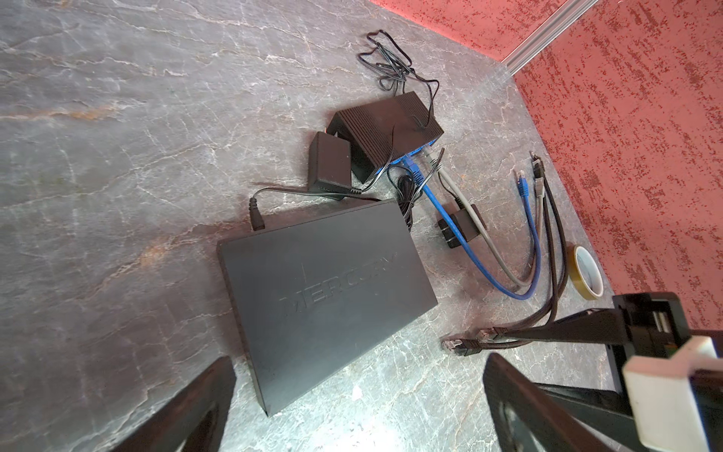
### How long is the switch at (x=325, y=289) at its longest point, in cm? Say it as you would aloud.
sixteen centimetres

### What's nearer the camera in this picture, the tape roll at (x=586, y=274) or the switch at (x=325, y=289)?
the switch

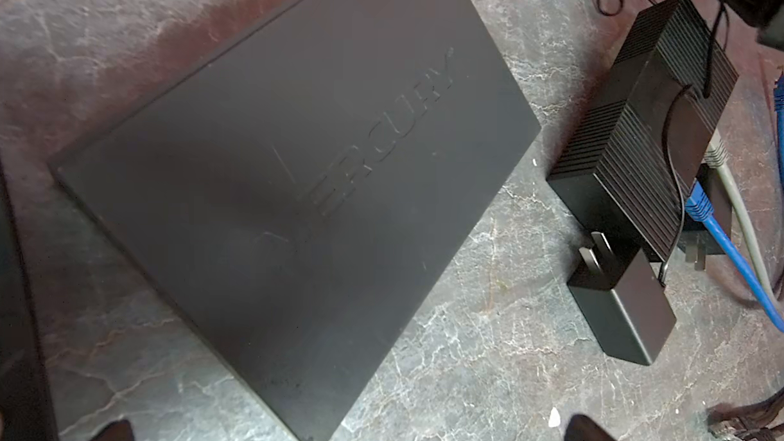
### What's nearer the camera in this picture, the power adapter at (x=618, y=307) or the flat black box at (x=298, y=187)?
the flat black box

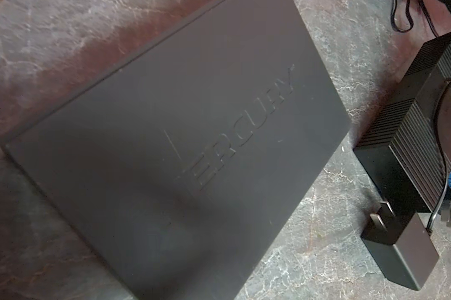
### What's nearer the camera in this picture, the flat black box at (x=180, y=171) or the ribbed box at (x=417, y=131)?
the flat black box

